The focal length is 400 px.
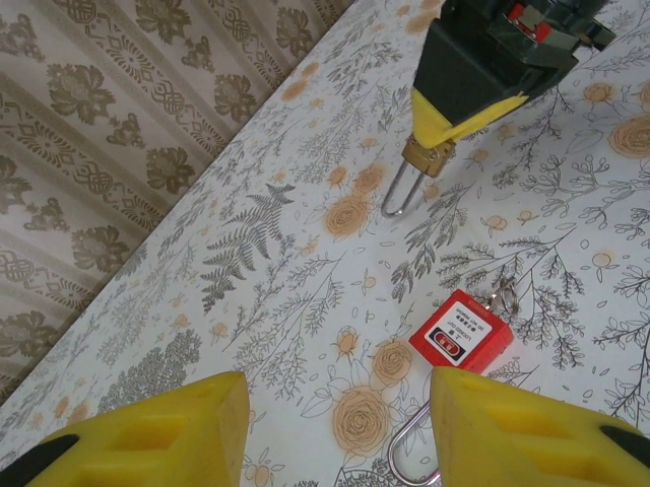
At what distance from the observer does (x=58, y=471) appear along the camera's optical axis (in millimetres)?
56

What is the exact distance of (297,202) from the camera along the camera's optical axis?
1.317 feet

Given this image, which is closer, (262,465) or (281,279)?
(262,465)

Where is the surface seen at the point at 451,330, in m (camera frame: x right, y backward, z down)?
(0.071, -0.229, 0.050)

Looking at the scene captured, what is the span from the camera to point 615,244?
0.751 feet

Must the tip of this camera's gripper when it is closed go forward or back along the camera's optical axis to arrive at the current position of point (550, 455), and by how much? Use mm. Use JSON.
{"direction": "back", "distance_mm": 36}

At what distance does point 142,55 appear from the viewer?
1.589 feet

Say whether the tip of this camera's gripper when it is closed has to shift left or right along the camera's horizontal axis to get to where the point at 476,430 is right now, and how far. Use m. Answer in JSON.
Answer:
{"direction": "right", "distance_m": 0.022}

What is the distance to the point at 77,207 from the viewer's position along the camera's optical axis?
19.47 inches

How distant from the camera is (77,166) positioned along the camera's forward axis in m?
0.48

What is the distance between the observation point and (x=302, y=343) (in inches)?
11.93

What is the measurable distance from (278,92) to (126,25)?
19.9cm

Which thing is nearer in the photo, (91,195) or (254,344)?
(254,344)

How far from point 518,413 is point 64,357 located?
0.53 m

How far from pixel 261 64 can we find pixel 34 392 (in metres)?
0.52

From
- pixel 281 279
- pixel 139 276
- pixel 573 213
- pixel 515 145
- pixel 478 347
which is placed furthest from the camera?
pixel 139 276

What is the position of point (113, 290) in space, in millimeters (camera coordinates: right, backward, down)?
(-268, -490, 58)

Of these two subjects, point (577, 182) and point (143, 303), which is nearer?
point (577, 182)

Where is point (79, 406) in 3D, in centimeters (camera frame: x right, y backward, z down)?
(-25.3, -39.8, 16.5)

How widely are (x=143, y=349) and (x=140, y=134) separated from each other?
0.924 ft

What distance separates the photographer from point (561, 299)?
0.23 metres

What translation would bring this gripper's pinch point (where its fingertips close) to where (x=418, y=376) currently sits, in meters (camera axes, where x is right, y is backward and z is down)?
(0.054, -0.151, 0.048)

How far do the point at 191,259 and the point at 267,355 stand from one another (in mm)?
180

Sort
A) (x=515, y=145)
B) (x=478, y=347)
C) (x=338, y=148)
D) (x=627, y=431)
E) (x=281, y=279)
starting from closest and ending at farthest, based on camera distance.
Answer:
1. (x=627, y=431)
2. (x=478, y=347)
3. (x=515, y=145)
4. (x=281, y=279)
5. (x=338, y=148)

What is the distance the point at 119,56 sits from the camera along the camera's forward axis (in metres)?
0.47

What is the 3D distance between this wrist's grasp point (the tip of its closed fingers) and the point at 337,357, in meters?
0.19

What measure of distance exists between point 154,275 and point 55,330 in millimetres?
193
